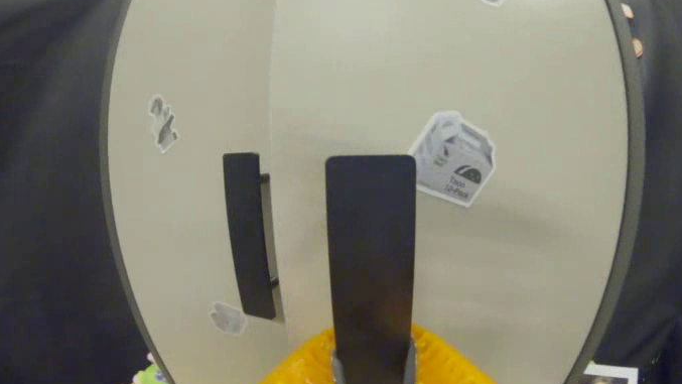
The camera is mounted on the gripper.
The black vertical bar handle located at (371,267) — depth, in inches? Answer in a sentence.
That's 4.2 inches.

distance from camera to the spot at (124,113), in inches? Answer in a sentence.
That's 11.0 inches.

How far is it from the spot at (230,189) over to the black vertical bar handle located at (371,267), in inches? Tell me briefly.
About 5.8 inches, straight-line.

